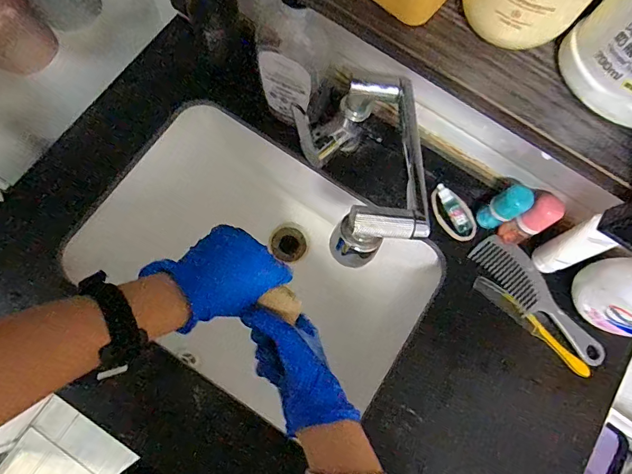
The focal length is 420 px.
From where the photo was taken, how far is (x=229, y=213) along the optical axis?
2.264 ft

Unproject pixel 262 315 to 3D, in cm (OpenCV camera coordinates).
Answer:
(-5.1, 7.6, 40.0)

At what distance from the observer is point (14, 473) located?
1.135 metres

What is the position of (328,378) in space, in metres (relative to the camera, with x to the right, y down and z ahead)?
(0.011, 0.127, 0.374)

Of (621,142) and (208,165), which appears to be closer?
(621,142)

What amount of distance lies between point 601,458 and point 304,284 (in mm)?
916

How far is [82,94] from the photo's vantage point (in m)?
0.639

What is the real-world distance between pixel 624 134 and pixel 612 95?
0.031m

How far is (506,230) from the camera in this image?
21.64 inches

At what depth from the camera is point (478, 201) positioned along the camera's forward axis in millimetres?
560

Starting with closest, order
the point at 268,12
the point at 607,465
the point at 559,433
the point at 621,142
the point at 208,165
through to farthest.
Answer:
1. the point at 621,142
2. the point at 268,12
3. the point at 559,433
4. the point at 208,165
5. the point at 607,465

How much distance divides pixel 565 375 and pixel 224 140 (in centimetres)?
57.8

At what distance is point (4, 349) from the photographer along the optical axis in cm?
27.8

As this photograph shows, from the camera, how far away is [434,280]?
573 millimetres

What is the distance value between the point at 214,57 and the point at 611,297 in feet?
1.867

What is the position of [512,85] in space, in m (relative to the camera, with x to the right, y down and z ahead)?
(0.131, -0.101, 0.278)

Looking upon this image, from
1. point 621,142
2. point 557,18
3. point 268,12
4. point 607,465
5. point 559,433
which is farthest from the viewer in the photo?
point 607,465

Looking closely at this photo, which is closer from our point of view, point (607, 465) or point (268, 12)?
point (268, 12)

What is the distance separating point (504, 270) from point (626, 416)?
2.659 feet

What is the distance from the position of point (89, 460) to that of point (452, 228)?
1.268 metres

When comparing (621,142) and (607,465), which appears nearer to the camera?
(621,142)

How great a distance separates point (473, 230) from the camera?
0.562m

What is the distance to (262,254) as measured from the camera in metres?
0.423
